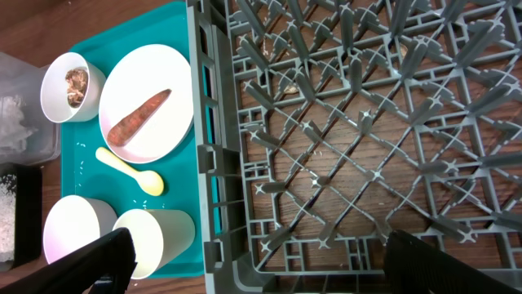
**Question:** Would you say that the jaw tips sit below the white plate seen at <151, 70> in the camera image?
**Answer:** Yes.

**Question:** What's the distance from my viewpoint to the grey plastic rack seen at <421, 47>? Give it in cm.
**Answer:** Depth: 22.3 centimetres.

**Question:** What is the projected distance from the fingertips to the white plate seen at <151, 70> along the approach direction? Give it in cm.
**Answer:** That'd be 35.9 centimetres.

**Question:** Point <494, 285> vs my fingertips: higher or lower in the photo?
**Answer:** Point <494, 285> is lower in the photo.

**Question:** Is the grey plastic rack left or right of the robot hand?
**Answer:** Right!

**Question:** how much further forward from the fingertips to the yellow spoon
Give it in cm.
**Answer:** Looks like 26.3 centimetres.

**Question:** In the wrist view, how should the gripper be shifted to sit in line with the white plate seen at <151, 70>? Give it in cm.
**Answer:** The offset is 17.4 centimetres left and 0.6 centimetres up.

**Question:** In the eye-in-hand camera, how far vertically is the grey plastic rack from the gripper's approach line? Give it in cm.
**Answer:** You need 5.4 centimetres up.

